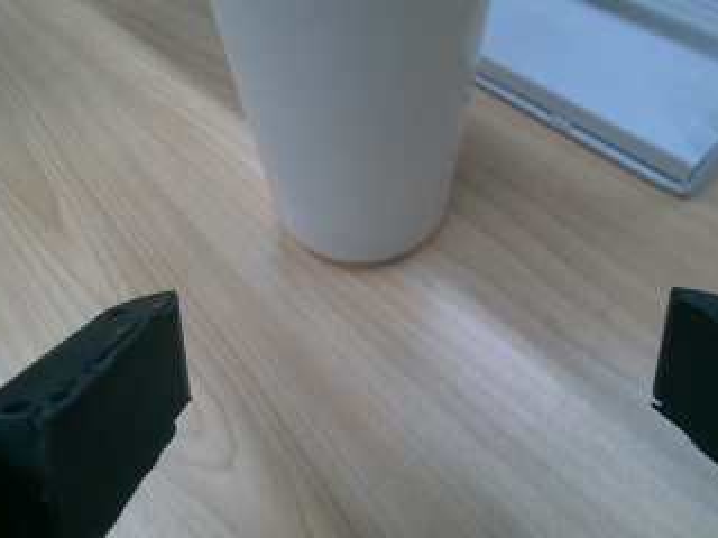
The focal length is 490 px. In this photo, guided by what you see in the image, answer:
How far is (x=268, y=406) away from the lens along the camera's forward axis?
0.146 m

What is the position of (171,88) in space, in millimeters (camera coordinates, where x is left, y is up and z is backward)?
(89, 86, -234)

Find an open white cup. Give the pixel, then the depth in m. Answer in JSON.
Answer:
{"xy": [357, 124], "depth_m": 0.123}

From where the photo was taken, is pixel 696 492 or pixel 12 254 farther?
pixel 12 254

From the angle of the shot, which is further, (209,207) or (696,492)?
(209,207)

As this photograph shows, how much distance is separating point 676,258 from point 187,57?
0.239 metres

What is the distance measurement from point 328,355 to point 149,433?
0.275 feet

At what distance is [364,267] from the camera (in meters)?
0.173

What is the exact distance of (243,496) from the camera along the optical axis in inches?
5.23

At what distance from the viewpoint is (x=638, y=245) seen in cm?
17.5

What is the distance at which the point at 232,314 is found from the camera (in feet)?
0.537

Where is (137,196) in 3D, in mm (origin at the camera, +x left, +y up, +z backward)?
(87, 29, -195)

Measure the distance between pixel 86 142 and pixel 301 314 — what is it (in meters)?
0.132

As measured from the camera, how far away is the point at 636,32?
0.723 feet

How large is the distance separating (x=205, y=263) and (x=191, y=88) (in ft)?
0.342

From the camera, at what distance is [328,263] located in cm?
17.4

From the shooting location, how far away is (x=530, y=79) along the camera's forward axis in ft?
0.671
